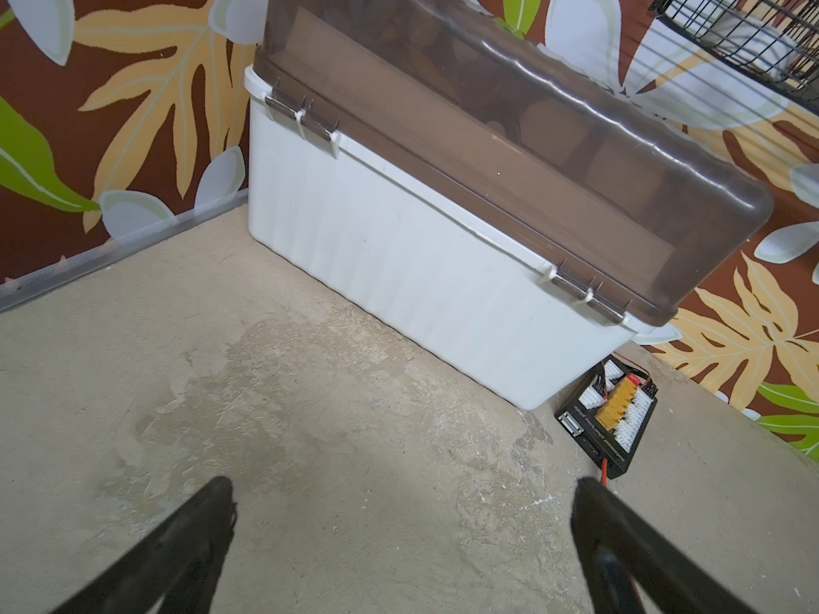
Which way the black connector board seen at (605,420) moves to reach the white storage box seen at (393,255), left or right in the image: left.
Vertical direction of the black connector board seen at (605,420) from the white storage box seen at (393,255) in the frame: down
